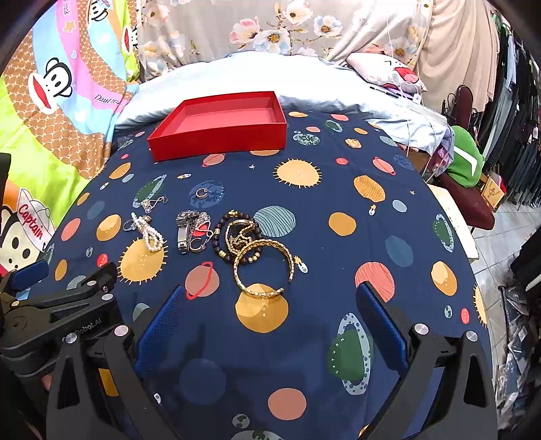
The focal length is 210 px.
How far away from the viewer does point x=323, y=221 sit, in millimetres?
Approx. 240 millimetres.

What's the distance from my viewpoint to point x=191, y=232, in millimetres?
Approx. 229 millimetres.

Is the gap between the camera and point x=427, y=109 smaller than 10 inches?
No.

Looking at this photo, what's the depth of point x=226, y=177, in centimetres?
Approx. 29.1 centimetres.

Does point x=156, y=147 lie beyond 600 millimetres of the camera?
No.

